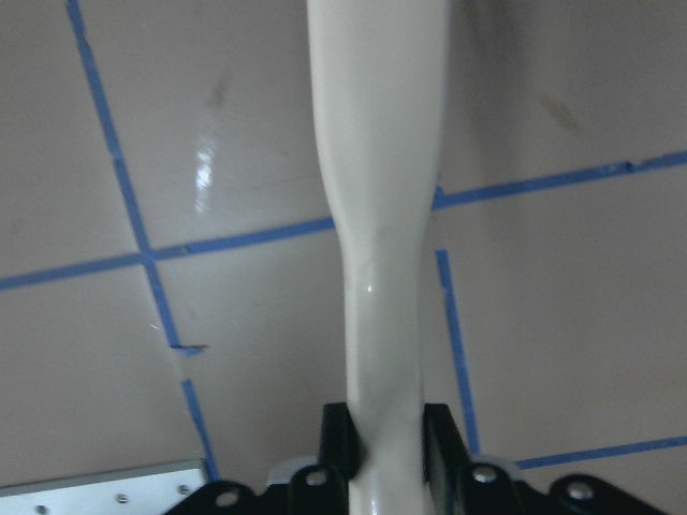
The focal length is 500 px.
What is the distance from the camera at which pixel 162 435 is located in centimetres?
45.2

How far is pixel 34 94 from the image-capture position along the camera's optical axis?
38.5 centimetres

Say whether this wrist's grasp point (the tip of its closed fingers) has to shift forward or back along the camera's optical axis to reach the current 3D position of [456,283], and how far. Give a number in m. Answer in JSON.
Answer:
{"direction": "forward", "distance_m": 0.251}

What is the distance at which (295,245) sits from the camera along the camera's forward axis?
0.41 meters

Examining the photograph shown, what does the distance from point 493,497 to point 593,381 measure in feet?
1.23

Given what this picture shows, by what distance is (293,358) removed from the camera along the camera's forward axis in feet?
1.41

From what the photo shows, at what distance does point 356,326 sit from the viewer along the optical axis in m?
0.15

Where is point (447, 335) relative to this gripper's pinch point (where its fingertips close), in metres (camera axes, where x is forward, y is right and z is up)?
(0.261, 0.073, -0.007)

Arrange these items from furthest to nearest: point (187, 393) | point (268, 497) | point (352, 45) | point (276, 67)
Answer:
point (187, 393), point (276, 67), point (352, 45), point (268, 497)

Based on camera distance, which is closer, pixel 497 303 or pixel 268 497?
pixel 268 497

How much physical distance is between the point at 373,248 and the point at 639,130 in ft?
1.10

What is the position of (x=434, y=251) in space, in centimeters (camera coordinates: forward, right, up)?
(40.5, 7.1, 0.6)

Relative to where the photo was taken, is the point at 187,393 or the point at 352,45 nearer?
the point at 352,45

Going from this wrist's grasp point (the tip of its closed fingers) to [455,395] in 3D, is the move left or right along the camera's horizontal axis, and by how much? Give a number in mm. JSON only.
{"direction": "right", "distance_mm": 83}

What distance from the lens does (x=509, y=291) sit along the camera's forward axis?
41.1cm

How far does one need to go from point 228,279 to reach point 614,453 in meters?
0.38

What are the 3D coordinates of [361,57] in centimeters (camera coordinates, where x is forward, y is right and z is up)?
(13.6, 0.4, 5.5)

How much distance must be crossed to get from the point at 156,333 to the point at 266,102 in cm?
21.6

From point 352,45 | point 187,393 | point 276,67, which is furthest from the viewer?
point 187,393

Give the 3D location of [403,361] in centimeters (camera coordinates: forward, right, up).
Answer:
(14.7, 1.7, -3.0)

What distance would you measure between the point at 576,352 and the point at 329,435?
35.0cm

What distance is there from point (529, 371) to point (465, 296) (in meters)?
0.09

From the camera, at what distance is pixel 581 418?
17.19 inches

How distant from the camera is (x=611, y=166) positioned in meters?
0.39

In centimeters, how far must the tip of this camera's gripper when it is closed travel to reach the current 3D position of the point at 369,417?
1.8

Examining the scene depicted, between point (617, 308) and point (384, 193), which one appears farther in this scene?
point (617, 308)

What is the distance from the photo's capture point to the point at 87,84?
15.07 inches
